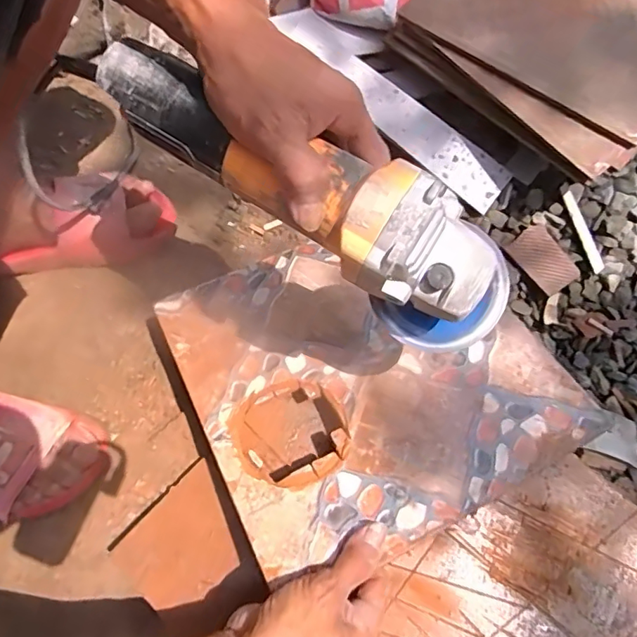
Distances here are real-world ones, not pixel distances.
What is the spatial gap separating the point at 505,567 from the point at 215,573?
0.776ft

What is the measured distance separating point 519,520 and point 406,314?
8.61 inches

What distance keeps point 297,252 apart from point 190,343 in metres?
0.147

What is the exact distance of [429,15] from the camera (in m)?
0.587

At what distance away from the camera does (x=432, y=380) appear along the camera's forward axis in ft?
1.436

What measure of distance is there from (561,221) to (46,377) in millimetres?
611

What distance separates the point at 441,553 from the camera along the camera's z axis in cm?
41.6

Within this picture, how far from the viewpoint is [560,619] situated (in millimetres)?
402

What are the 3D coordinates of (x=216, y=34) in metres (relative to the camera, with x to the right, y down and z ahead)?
(-0.053, -0.148, 0.263)

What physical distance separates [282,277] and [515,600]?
0.347 meters

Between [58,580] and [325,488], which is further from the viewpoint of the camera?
[58,580]

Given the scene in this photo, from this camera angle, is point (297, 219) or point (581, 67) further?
point (581, 67)

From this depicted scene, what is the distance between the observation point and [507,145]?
2.112 feet

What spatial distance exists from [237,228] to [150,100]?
0.307m

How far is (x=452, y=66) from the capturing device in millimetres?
587

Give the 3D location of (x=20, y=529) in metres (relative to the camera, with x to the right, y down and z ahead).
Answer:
(-0.264, 0.187, 0.447)

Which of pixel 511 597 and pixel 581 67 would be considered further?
pixel 581 67

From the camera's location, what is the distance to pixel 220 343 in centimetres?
45.9

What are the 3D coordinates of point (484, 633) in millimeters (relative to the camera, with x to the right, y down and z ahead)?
(130, 248, 397)

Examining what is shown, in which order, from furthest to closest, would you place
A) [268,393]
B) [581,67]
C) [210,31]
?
1. [581,67]
2. [268,393]
3. [210,31]

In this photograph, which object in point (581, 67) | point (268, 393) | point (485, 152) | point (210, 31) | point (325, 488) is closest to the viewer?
point (210, 31)

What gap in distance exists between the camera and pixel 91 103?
2.165ft

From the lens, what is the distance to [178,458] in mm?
459
